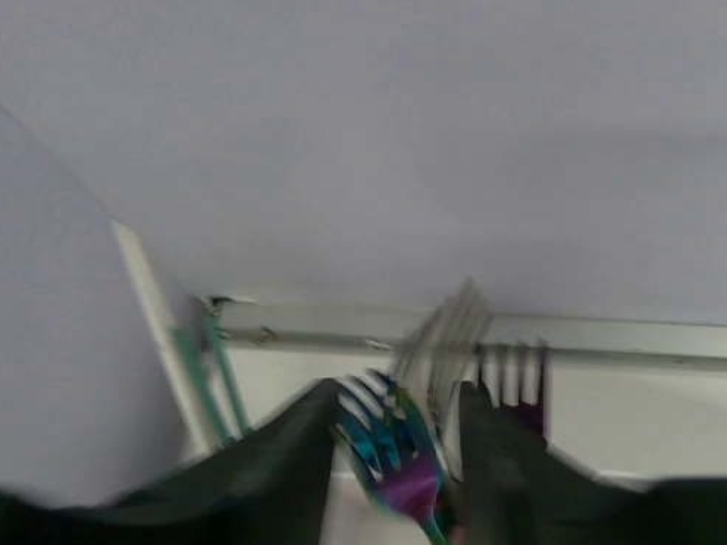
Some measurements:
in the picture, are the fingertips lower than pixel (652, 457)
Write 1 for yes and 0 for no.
0
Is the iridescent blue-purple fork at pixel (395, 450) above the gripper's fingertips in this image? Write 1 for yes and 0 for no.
0
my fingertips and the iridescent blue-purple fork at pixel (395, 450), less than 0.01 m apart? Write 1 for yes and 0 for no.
0
